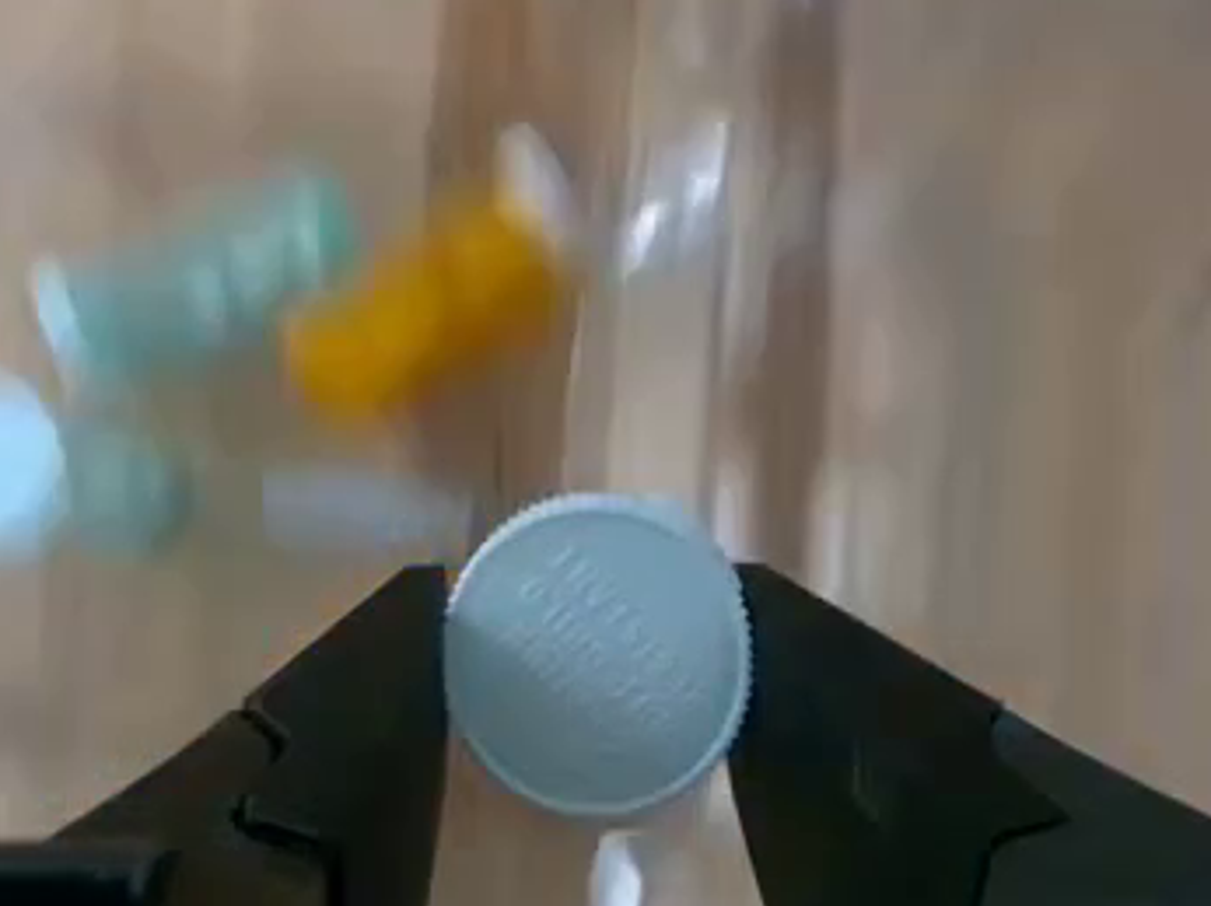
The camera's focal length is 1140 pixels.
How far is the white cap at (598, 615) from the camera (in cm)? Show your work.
Physical span ≈ 2.6 cm
Edges: (598, 498), (598, 816)
Span in the image = 816 - 498 = 318 px
Depth = focal length × physical span / span in the image = 1140 × 2.6 / 318 = 9.3 cm
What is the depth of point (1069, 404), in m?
0.238
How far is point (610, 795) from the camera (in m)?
0.093
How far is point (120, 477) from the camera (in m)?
0.251
